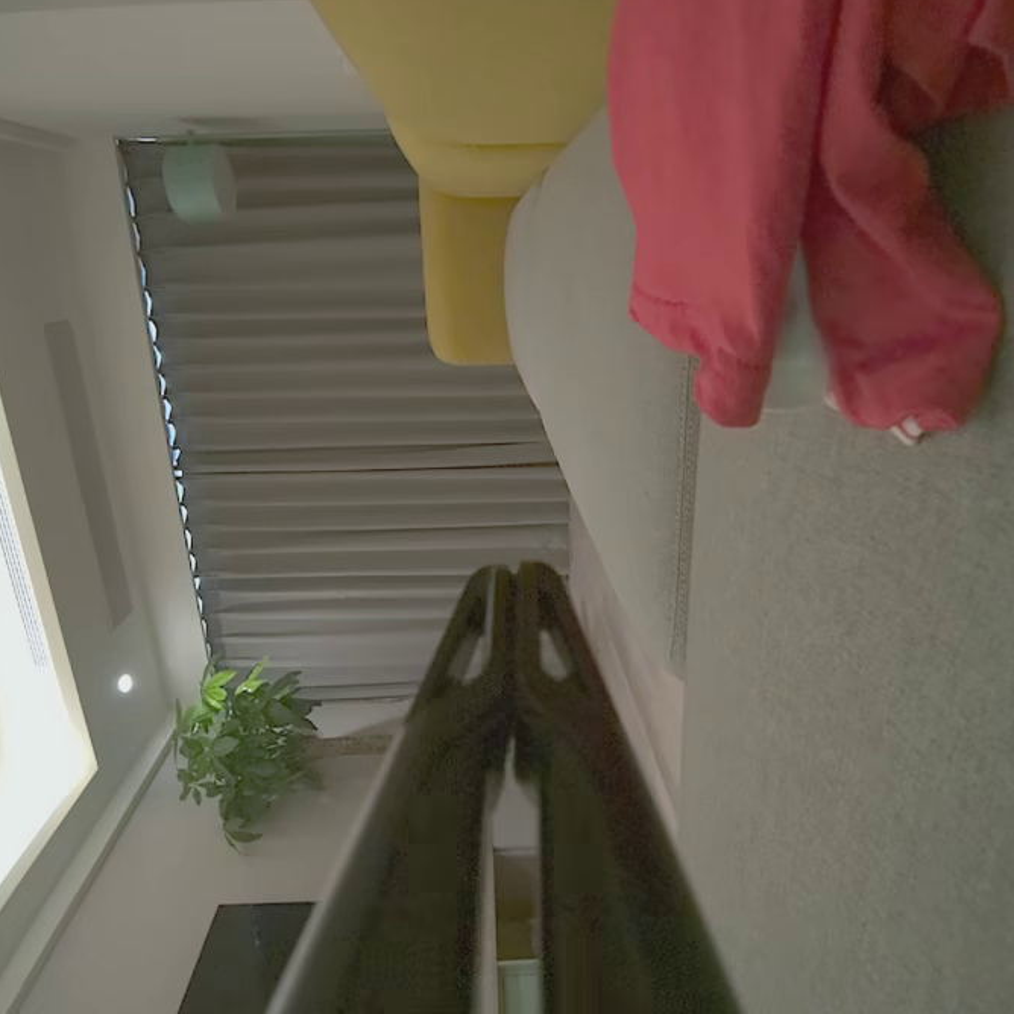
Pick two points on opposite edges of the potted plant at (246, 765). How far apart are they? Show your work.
Actual span ≈ 71.3 cm
Edge pixels: (240, 682), (253, 841)
Span in pixels = √((253 − 240)² + (841 − 682)²) = 160 px
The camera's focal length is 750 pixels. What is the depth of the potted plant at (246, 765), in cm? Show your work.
Distance from the camera = focal length × actual span / span in pixels = 750 × 71.3 / 160 = 334.2 cm
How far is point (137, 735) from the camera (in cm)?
385.9
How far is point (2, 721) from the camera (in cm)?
300.6
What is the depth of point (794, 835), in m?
0.261
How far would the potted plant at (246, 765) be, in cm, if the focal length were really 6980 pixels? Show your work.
Distance from the camera = focal length × actual span / span in pixels = 6980 × 71.3 / 160 = 3110.5 cm
